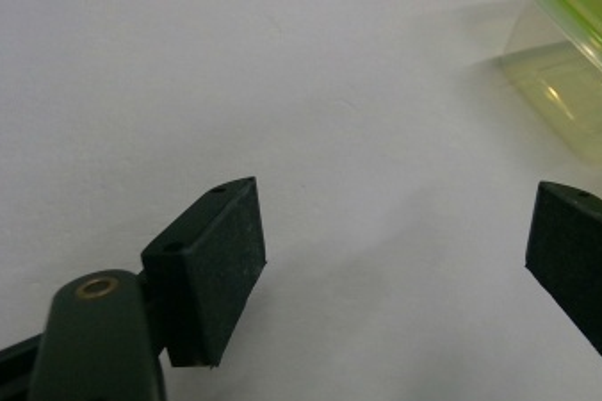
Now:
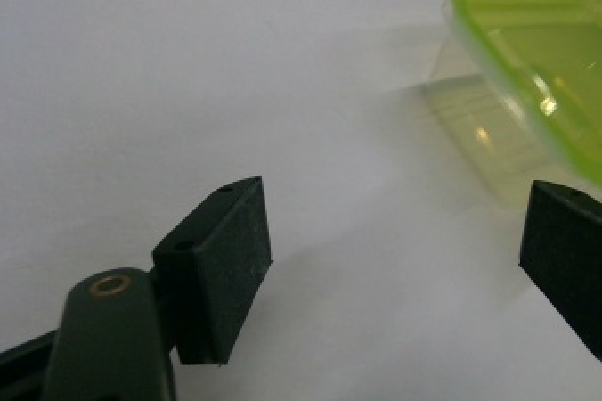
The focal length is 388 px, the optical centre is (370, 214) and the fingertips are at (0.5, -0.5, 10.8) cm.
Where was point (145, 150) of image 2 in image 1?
[150, 155]
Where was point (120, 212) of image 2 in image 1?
[127, 220]
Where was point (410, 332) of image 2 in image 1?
[437, 328]
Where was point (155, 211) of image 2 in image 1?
[162, 216]
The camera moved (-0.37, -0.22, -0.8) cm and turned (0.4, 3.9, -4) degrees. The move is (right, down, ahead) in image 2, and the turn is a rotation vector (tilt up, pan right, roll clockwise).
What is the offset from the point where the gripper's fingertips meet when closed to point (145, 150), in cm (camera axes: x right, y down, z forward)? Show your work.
Match in image 1: (150, 155)
Lens distortion: small
Without the rotation = (150, 155) rotated by (-0.4, -3.9, 4) degrees = (119, 139)
Shift in x = 119 − 145 = -26 px
Pixels from centre = 119 − 370 = -251 px
Depth = (focal length × move right − pixels from centre × move ahead) ÷ shift = (388 × (-0.37) − (-251) × (-0.8)) ÷ (-26) = (-143.56 − 200.8) ÷ (-26) = -344.36 ÷ (-26) = 13.2 cm
Right of the camera = (x − centre x) × depth ÷ focal length = (145 − 370) × 13.2 ÷ 388 = -7.7 cm
Down from the camera = (y − centre y) × depth ÷ focal length = (150 − 214) × 13.2 ÷ 388 = -2.2 cm
Offset = (right, down, depth) − fingertips = (-7.7, -2.2, 13.2) − (0.5, -0.5, 10.8) = (-8.2, -1.7, 2.4) cm
Would closing now pinch that exact spot? no
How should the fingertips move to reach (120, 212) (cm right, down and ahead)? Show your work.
Match in image 1: (127, 220)
Lens distortion: small
Without the rotation = (127, 220) rotated by (-0.4, -3.9, 4) degrees = (89, 204)
Shift in x = 89 − 120 = -31 px
Pixels from centre = 89 − 370 = -281 px
Depth = (focal length × move right − pixels from centre × move ahead) ÷ shift = (388 × (-0.37) − (-281) × (-0.8)) ÷ (-31) = (-143.56 − 224.8) ÷ (-31) = -368.36 ÷ (-31) = 11.9 cm
Right of the camera = (x − centre x) × depth ÷ focal length = (120 − 370) × 11.9 ÷ 388 = -7.7 cm
Down from the camera = (y − centre y) × depth ÷ focal length = (212 − 214) × 11.9 ÷ 388 = -0.1 cm
Offset = (right, down, depth) − fingertips = (-7.7, -0.1, 11.9) − (0.5, -0.5, 10.8) = (-8.2, 0.4, 1.1) cm
Would closing now pinch that exact spot? no
